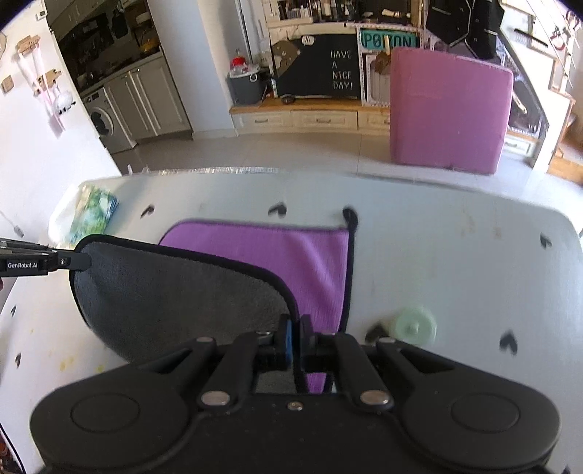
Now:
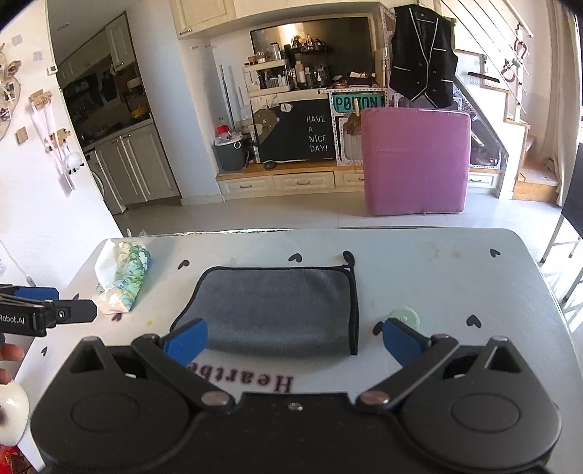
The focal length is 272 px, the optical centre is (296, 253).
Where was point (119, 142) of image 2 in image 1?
[128, 77]
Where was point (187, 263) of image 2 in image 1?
[151, 210]
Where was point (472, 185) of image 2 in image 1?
[507, 149]
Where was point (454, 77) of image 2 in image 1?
[499, 30]
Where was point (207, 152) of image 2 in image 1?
[221, 85]
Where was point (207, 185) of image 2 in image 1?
[220, 119]
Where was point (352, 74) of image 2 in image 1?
[384, 11]
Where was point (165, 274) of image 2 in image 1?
[126, 224]
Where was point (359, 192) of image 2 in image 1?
[384, 136]
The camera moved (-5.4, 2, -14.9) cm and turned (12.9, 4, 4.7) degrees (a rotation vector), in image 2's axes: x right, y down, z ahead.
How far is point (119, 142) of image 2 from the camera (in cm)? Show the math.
Match in image 1: (128, 77)
Lens distortion: too large to triangulate
Depth ≈ 204.9 cm
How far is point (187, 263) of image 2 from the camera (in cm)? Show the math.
Match in image 1: (151, 210)
Lens distortion: too large to triangulate
Depth ≈ 58.6 cm
